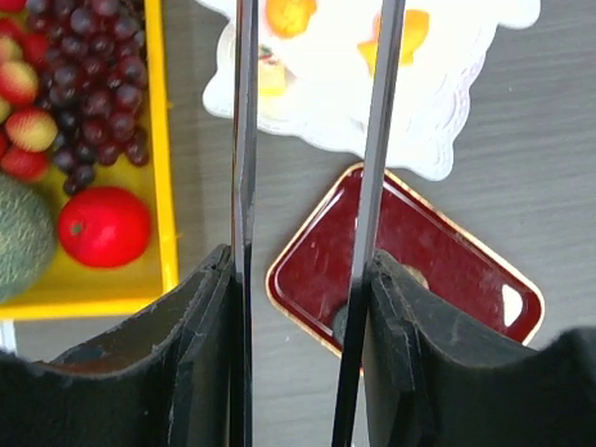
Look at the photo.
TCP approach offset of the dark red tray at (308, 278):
172mm
